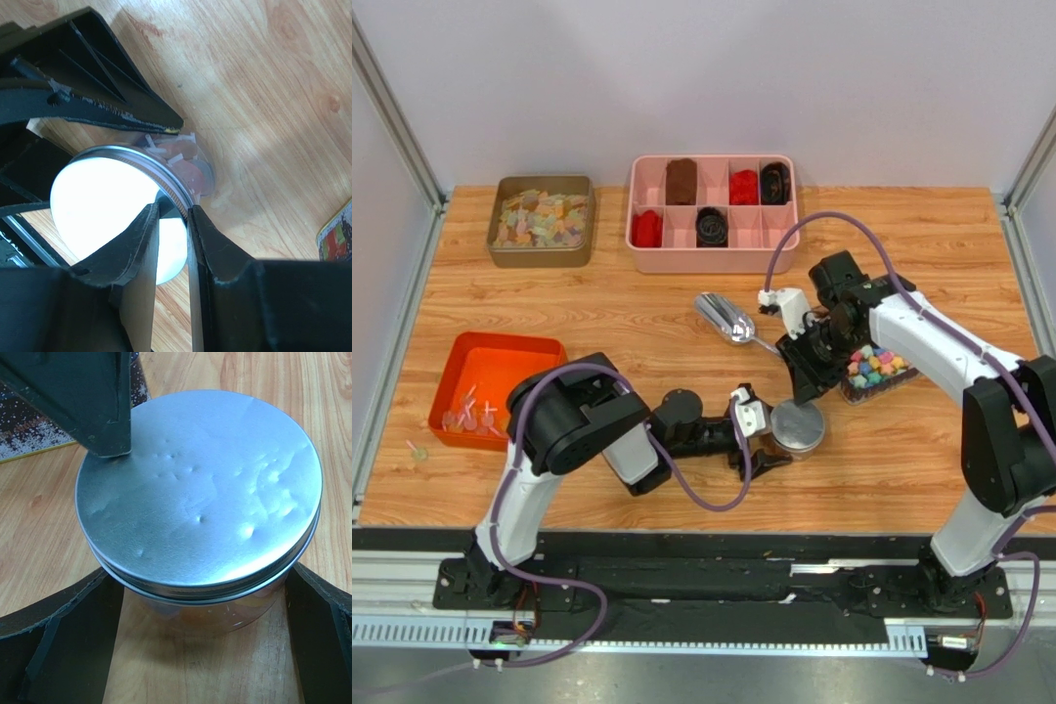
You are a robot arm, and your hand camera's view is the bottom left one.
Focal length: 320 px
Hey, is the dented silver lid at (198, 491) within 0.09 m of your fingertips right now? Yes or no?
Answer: yes
